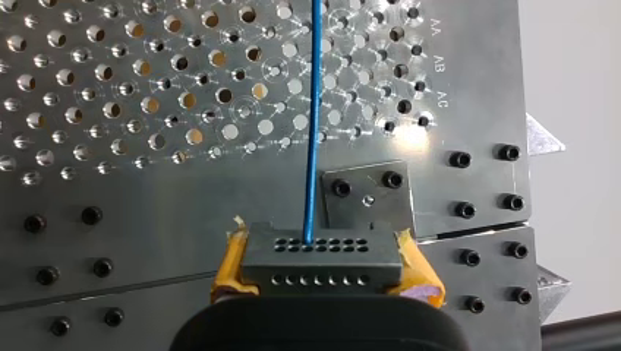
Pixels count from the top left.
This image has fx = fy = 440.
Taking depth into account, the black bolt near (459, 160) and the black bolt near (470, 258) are 0.06 m apart.
